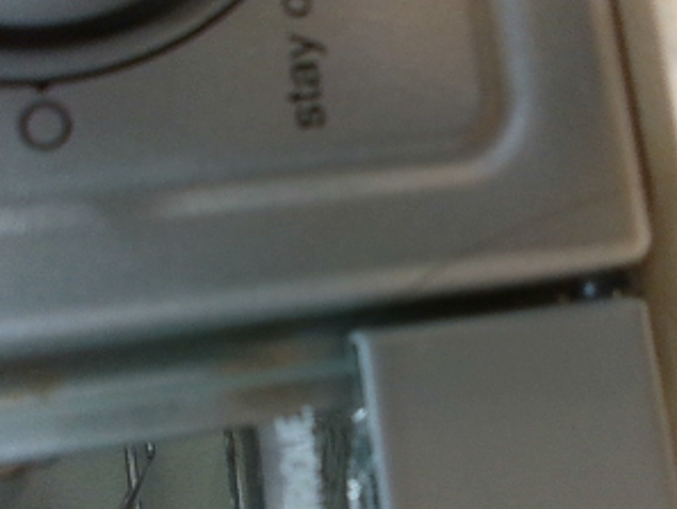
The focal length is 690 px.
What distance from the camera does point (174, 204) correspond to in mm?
49

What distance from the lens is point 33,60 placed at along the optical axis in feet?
0.159

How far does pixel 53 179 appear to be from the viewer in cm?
4.8

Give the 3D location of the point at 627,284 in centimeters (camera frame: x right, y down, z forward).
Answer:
(2.3, 0.2, 5.5)

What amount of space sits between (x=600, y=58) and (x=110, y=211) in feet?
0.127

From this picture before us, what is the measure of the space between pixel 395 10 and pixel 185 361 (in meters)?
0.030

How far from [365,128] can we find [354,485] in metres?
0.026

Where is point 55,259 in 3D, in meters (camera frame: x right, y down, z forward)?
(-0.019, 0.000, 0.048)

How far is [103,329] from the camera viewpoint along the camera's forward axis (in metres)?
0.048

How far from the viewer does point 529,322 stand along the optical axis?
0.052 meters

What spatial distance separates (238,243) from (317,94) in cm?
1.2

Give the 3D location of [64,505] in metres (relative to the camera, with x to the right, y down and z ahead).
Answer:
(-0.099, 0.091, 0.256)

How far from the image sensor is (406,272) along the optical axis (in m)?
0.050

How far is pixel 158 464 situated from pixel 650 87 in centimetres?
23.9

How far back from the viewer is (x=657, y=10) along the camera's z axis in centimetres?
5.7

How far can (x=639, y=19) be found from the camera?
5.8cm

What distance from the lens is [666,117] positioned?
2.20 inches

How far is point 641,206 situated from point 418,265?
19 mm
